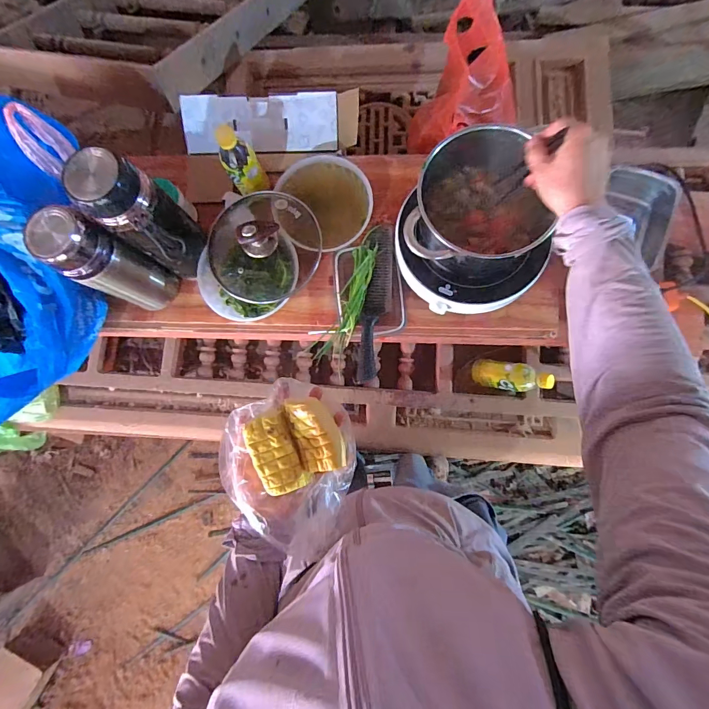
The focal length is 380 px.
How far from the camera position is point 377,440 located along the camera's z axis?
0.890m

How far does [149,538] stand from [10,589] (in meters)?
0.498

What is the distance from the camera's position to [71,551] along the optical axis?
142.1 centimetres

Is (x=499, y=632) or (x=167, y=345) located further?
(x=167, y=345)

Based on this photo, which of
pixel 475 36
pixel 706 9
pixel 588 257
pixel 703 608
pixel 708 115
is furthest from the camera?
pixel 708 115

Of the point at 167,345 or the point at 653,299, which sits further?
the point at 167,345

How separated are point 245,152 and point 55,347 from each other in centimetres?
45.6

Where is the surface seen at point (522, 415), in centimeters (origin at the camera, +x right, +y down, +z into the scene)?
(39.0, 14.1, 88.4)

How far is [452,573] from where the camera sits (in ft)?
0.991

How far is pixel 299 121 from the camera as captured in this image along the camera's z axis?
752mm

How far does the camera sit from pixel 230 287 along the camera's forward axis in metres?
0.695

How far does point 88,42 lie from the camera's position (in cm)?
113.8

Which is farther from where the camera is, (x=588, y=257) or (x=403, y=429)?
(x=403, y=429)

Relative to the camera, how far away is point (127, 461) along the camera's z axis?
1.452 m

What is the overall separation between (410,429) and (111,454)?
1206mm

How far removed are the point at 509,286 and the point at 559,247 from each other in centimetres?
24.6

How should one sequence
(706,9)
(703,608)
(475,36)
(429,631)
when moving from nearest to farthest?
1. (703,608)
2. (429,631)
3. (475,36)
4. (706,9)

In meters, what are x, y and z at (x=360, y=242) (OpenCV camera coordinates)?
(0.012, -0.206, 0.704)

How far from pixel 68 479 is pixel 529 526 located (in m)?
1.672

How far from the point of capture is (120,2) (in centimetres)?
116.5

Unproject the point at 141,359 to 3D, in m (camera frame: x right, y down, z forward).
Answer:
(-0.562, 0.014, 1.006)

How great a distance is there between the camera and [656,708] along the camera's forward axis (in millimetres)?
159

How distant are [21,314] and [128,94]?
782mm
